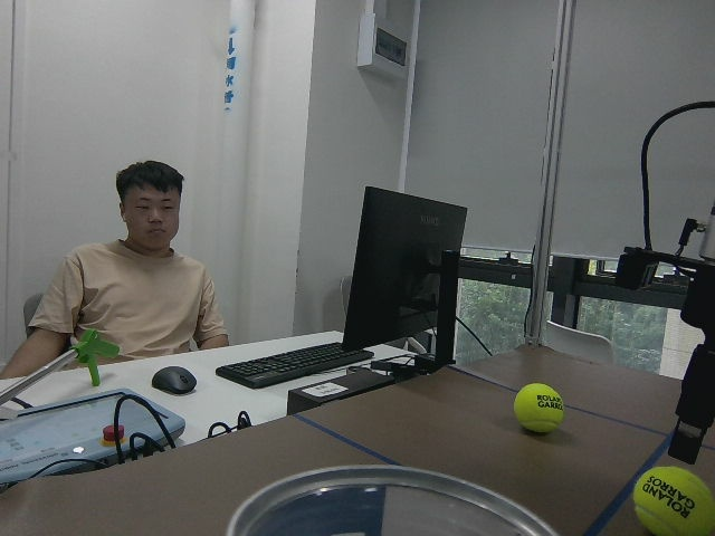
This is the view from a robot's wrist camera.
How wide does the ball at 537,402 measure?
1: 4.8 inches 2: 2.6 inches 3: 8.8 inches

2

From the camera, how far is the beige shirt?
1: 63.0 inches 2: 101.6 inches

1

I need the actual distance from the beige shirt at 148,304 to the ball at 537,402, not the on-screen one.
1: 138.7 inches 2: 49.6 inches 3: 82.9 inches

2

